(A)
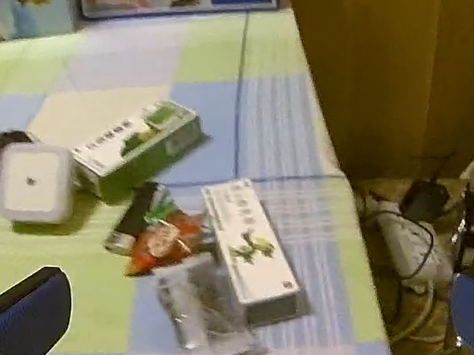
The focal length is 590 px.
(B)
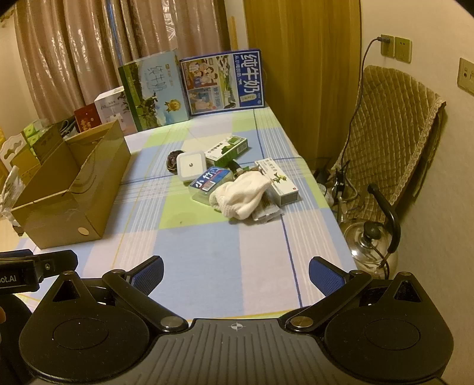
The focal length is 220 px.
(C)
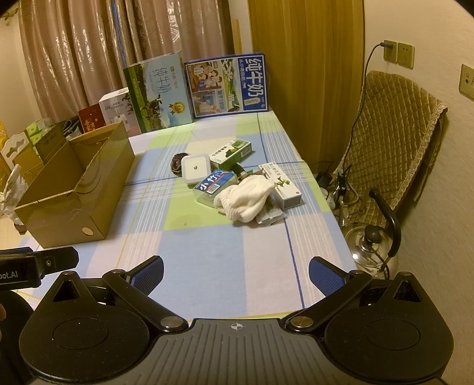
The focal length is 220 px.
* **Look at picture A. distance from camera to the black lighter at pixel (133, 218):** 457mm
